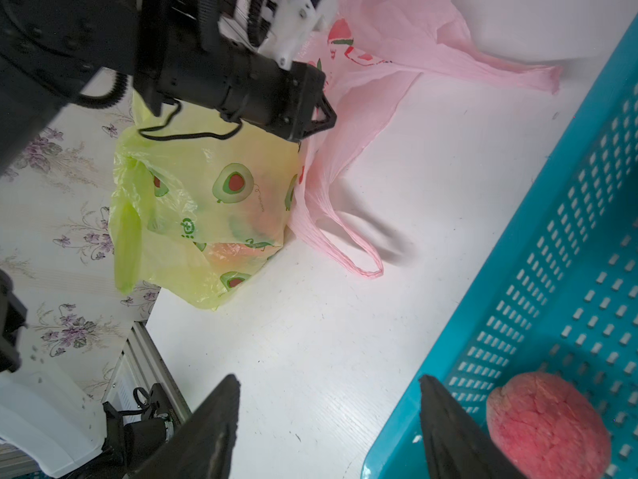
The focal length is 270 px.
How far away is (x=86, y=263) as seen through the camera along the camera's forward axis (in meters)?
0.592

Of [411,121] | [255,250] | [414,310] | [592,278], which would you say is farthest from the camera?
[255,250]

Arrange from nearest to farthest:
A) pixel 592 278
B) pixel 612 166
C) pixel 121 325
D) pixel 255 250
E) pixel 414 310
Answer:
1. pixel 612 166
2. pixel 592 278
3. pixel 414 310
4. pixel 255 250
5. pixel 121 325

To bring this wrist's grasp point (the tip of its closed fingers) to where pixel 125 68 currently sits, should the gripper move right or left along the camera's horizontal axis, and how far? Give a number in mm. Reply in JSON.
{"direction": "left", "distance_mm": 129}

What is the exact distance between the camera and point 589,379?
0.189m

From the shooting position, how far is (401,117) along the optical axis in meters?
0.345

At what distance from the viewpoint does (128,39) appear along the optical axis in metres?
0.170

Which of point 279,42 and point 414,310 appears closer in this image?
point 279,42

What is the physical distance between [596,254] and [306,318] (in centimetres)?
29.3

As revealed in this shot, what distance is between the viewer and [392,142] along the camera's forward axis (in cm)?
34.5

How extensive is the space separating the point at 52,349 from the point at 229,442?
29.80 inches

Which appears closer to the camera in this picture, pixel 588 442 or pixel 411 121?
pixel 588 442

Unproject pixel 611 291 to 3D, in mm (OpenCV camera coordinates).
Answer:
(216, 36, 193)

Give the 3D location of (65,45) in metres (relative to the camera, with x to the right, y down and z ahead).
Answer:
(-0.147, -0.105, 0.158)

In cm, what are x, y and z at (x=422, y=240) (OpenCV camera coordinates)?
(11.2, 0.1, 28.9)

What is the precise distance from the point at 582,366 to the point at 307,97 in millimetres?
301

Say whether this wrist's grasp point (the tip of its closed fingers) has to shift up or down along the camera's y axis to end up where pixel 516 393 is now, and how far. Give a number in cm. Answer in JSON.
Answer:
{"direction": "down", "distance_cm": 4.5}

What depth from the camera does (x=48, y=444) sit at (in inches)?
11.99

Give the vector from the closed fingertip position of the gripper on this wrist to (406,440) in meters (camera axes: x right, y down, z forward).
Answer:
(0.051, 0.064, 0.068)

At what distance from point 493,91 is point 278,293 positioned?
0.355 metres

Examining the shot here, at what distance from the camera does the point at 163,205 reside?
32.2cm

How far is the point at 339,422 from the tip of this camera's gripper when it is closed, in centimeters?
24.4

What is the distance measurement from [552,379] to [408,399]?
0.333ft

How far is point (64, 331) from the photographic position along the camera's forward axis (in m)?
0.597

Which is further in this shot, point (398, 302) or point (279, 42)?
point (398, 302)

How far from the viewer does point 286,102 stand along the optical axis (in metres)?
0.253

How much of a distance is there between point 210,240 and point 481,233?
304mm
